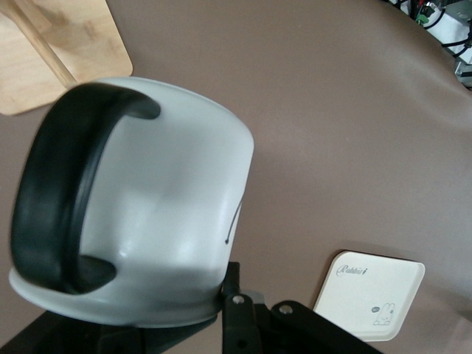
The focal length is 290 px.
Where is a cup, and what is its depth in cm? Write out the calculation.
Location: (169, 214)
Edge pixels: (103, 323), (154, 81)
Size in the image = sqrt((154 - 103)^2 + (323 - 81)^2) = 247 px
Real size ≈ 8.6 cm
Distance from the camera = focal length * real size / size in the image = 290 * 8.6 / 247 = 10.1 cm
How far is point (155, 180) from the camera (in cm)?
10.2
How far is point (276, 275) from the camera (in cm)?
55.1
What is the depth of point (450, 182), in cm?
67.8
